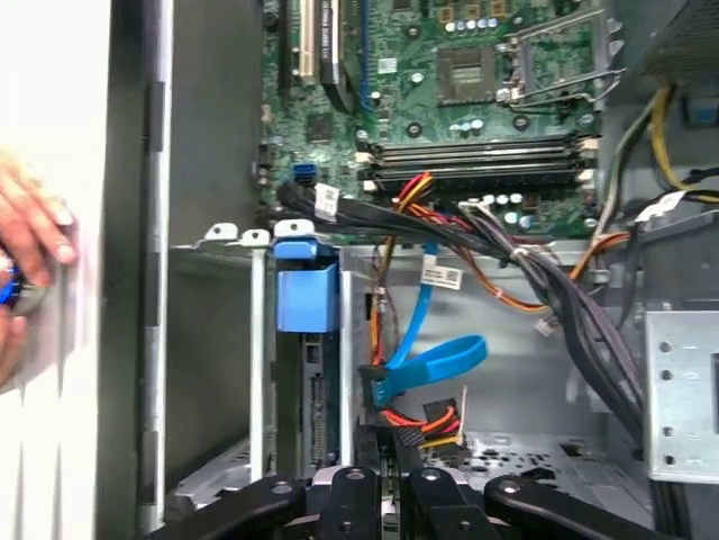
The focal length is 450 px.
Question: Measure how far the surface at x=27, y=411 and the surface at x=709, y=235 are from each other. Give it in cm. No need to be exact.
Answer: 51 centimetres

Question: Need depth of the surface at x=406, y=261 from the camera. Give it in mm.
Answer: 337 millimetres

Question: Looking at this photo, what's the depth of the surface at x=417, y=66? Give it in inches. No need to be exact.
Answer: 13 inches

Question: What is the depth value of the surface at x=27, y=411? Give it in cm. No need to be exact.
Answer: 40 centimetres

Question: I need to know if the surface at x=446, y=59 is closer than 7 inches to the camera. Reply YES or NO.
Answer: NO

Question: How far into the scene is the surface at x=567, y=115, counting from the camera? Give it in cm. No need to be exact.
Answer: 30 centimetres

